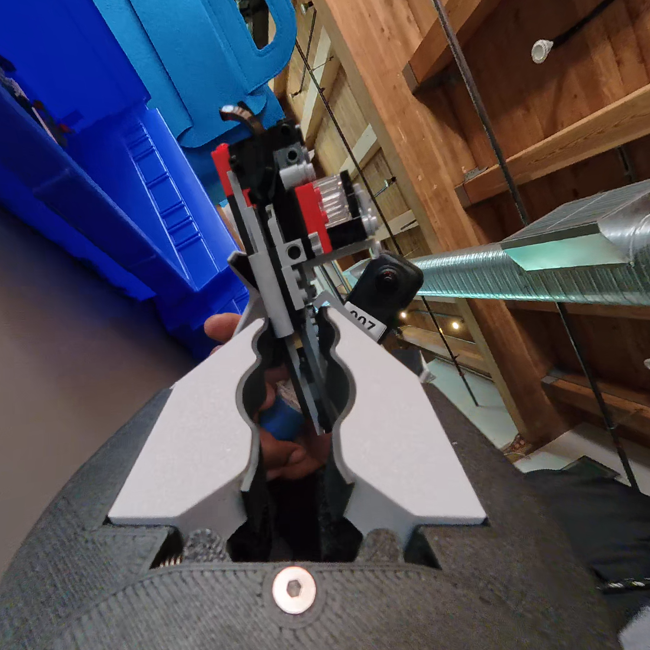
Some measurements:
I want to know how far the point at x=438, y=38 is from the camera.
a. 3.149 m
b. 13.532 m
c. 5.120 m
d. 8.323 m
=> a
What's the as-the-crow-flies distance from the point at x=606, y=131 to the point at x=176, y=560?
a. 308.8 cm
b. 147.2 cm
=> a
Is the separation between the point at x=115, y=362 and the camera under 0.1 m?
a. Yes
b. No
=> b
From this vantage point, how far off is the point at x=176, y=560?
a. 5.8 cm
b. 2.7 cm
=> a
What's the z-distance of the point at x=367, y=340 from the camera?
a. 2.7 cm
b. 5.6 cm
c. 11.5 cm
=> c
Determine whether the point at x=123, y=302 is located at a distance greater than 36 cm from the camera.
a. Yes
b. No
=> b
